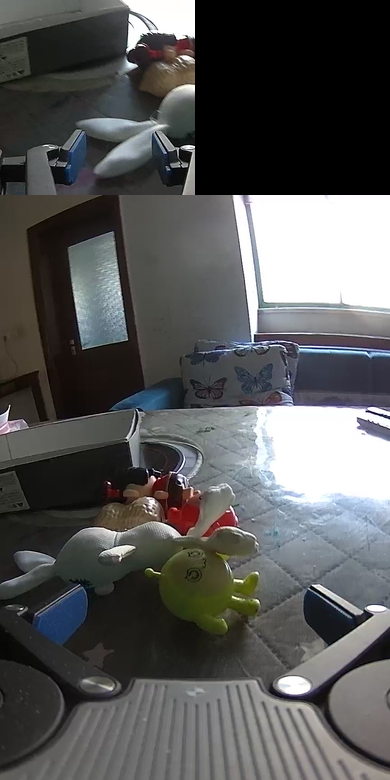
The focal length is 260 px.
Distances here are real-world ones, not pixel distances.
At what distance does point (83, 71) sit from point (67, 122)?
9.4 cm

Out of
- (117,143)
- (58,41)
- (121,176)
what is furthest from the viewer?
(58,41)

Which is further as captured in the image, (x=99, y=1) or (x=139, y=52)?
(x=99, y=1)

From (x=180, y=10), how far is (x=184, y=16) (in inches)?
1.28

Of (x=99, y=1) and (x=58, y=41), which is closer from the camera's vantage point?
(x=58, y=41)

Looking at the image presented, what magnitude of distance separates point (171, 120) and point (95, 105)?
0.302ft

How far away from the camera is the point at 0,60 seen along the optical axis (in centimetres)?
28.3

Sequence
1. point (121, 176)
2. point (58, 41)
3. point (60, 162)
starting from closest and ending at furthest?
point (60, 162) → point (121, 176) → point (58, 41)

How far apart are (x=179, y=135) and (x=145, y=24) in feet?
0.908

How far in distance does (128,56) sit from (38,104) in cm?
12.4

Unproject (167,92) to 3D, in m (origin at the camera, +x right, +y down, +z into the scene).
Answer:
(0.074, -0.005, 0.269)

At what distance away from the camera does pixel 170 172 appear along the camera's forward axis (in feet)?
0.333

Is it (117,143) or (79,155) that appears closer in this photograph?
(79,155)

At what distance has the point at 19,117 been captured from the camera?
271 millimetres

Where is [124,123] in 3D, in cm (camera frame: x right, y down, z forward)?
(2.5, 2.5, 24.0)

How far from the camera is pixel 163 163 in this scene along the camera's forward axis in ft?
0.363

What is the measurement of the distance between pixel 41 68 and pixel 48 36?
0.047 metres

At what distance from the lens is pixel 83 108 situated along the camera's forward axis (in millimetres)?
281

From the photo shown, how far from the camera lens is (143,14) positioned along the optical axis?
1.559 feet

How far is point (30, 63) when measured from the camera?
30.8 cm

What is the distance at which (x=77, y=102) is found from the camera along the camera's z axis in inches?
11.34

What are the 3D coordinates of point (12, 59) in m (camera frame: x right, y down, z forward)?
(-0.100, -0.043, 0.290)

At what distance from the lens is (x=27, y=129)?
0.258 meters
